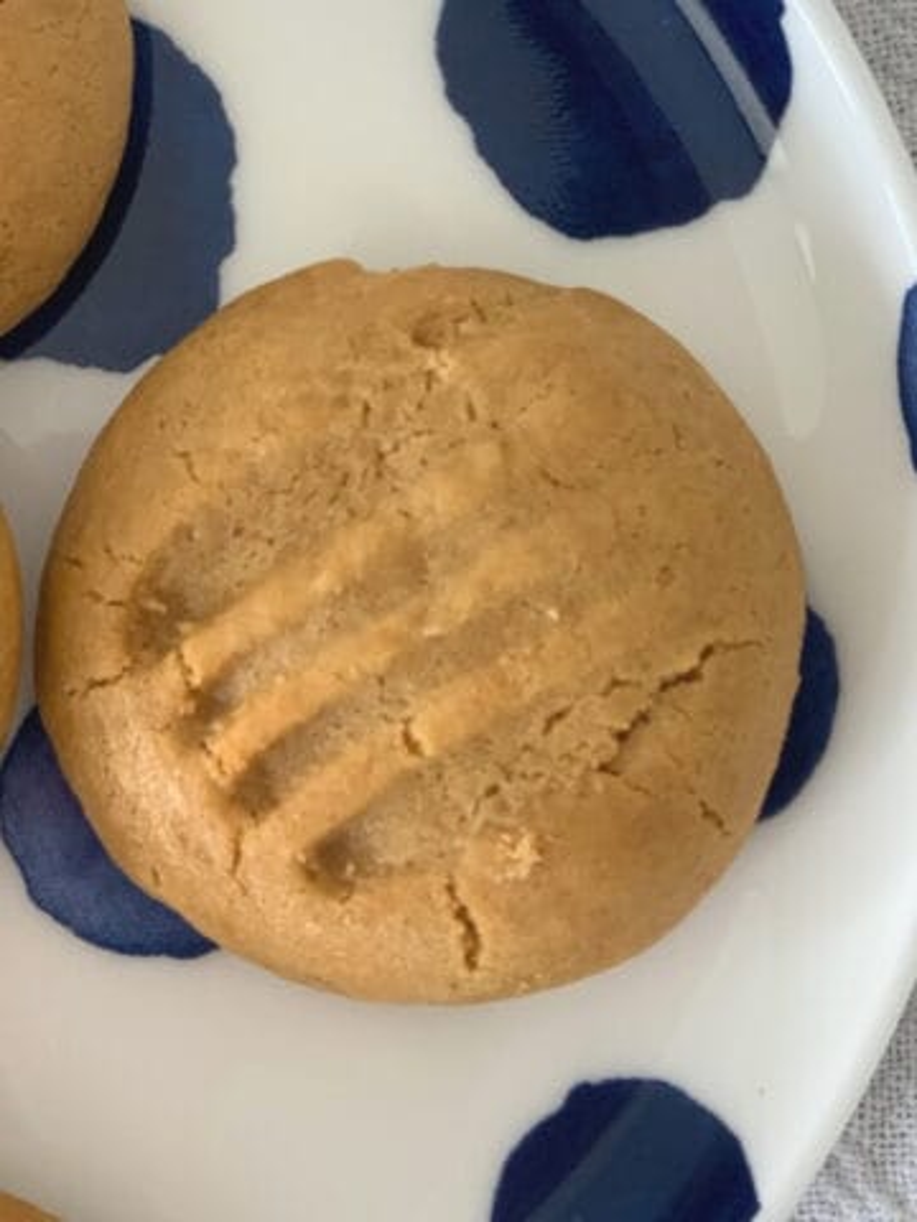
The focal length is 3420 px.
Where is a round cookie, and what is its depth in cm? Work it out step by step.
Pixel: (421, 630)
Edge pixels: (39, 630), (796, 637)
Apparent span = sqrt((796 - 39)^2 + (637 - 630)^2) = 757 px
Actual span: about 6.3 cm
Distance = focal length * actual span / apparent span = 3420 * 6.3 / 757 = 28.5 cm
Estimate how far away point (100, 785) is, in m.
0.29
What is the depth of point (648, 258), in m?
0.31
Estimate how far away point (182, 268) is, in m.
0.31
